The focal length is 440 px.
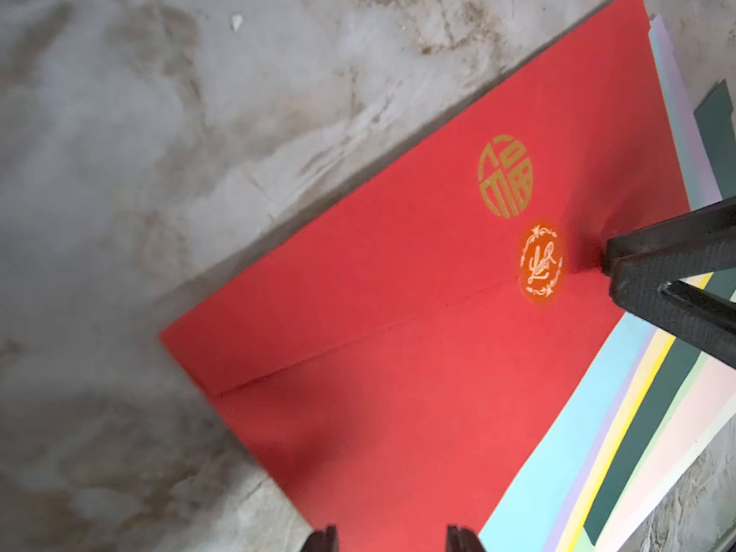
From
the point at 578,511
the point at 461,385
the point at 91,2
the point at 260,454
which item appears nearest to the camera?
the point at 91,2

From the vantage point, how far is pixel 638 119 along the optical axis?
0.620ft

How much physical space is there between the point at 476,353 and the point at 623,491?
13.8 centimetres

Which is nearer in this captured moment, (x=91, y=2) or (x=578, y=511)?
(x=91, y=2)

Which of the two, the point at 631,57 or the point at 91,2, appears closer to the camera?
the point at 91,2

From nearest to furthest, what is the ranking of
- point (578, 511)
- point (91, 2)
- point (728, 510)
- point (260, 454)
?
point (91, 2) < point (260, 454) < point (578, 511) < point (728, 510)

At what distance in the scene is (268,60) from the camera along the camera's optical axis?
0.11m

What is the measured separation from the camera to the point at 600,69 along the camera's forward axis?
17.3 cm

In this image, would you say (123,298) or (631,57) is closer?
(123,298)

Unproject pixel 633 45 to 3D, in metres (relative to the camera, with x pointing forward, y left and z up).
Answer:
(0.185, -0.113, 0.091)

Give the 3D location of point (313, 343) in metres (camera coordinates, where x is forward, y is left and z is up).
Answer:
(0.114, 0.014, -0.017)

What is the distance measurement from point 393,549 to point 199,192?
110 mm

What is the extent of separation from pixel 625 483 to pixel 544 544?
67mm

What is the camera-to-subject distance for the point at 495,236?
14.5 cm

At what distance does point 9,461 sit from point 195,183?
62 mm

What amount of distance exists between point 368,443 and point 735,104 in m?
0.29

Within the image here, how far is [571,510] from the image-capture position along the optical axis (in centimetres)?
17.9

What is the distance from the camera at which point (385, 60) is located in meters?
0.12

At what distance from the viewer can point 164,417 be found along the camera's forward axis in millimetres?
99

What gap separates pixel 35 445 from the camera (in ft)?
0.29

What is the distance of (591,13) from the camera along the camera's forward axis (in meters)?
0.17

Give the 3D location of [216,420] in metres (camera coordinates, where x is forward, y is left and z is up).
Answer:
(0.105, 0.036, -0.033)
